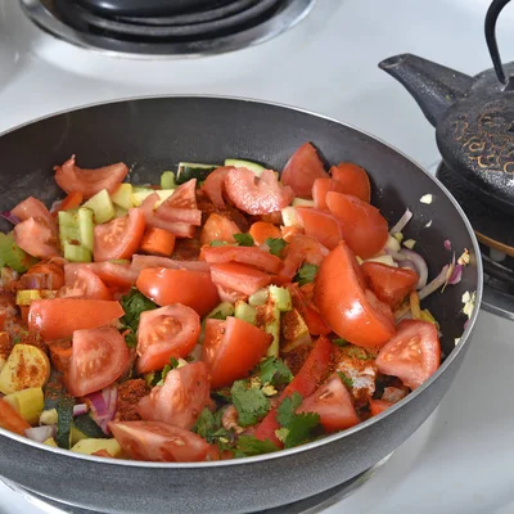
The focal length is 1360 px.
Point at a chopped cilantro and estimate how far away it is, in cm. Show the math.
Location: (294, 422)
Edge pixels: (292, 395), (298, 445)
Span in pixels = √((298 − 292)² + (445 − 395)²) = 50 px
Real span ≈ 2.4 cm
Distance = focal length × real span / span in pixels = 1360 × 2.4 / 50 = 65.3 cm
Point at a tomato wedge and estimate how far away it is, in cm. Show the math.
Location: (351, 301)
Edge pixels: (327, 257), (378, 347)
Span in pixels = √((378 − 327)² + (347 − 257)²) = 103 px
Real span ≈ 5.4 cm
Distance = focal length × real span / span in pixels = 1360 × 5.4 / 103 = 71.3 cm
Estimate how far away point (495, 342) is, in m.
0.739
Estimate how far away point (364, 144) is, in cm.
78.3
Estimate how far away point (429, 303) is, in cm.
74.9
